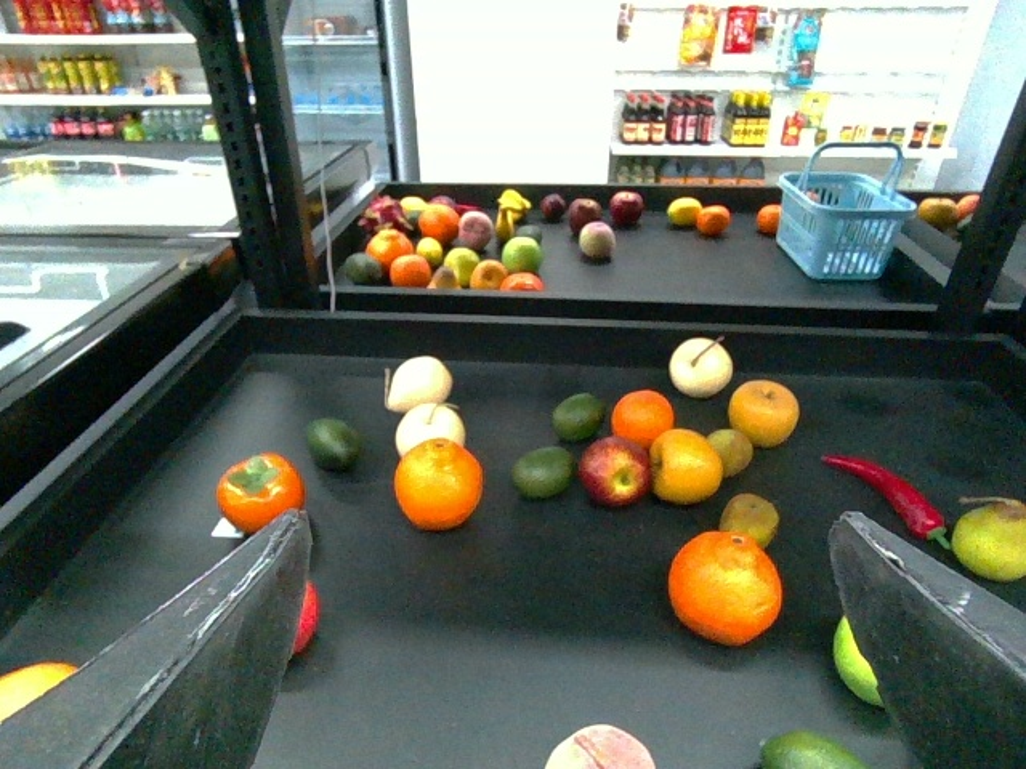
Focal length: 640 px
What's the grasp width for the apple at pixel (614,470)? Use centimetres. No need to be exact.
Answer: 8 centimetres.
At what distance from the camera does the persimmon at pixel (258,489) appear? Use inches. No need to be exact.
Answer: 27 inches.
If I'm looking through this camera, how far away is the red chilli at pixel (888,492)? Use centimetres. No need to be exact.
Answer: 73 centimetres.
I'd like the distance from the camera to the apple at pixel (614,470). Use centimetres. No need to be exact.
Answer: 71 centimetres.
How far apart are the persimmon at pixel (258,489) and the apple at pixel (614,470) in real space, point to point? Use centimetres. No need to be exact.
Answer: 39 centimetres.
